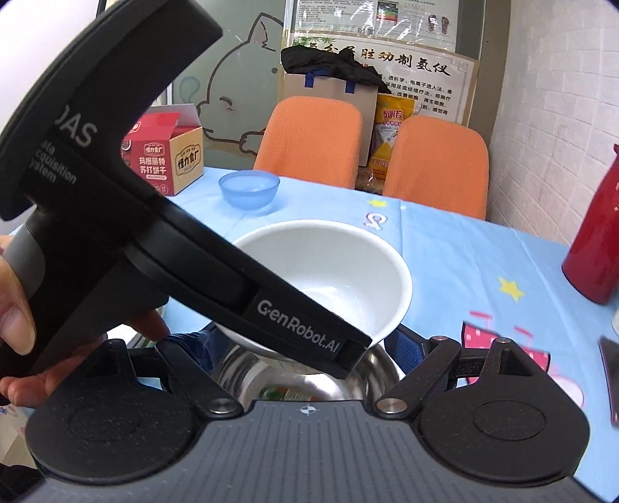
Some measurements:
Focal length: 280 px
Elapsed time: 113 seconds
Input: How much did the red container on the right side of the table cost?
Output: I can't tell its price from the photo.
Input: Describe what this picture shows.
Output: A hand-held black gripper holds a white bowl above a shiny metal one at a table with a light blue patterned cloth, with two orange chairs behind it.
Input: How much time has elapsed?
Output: 113 seconds have elapsed.
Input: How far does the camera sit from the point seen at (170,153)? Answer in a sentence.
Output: The camera sees the point seen at (170,153) at a depth of 446 millimeters.
